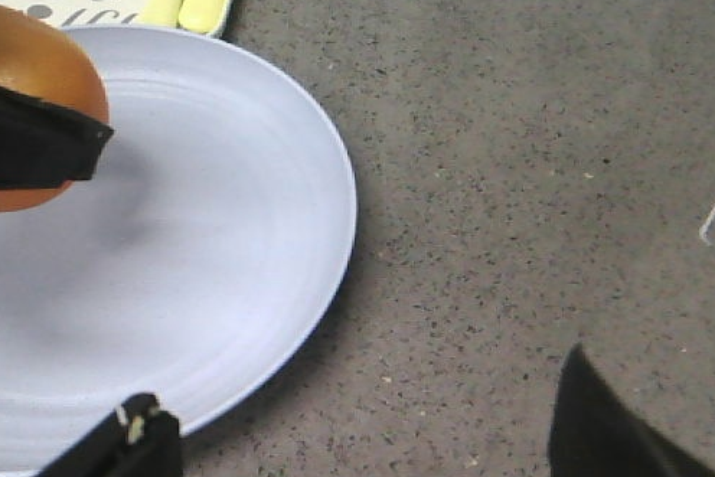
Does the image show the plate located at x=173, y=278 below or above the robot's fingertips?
In the image, the plate located at x=173, y=278 is above the robot's fingertips.
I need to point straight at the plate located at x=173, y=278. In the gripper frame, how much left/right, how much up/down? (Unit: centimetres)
The gripper should go 7.6 cm left and 4.6 cm down.
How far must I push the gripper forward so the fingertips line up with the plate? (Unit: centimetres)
17.3 cm along the approach axis.
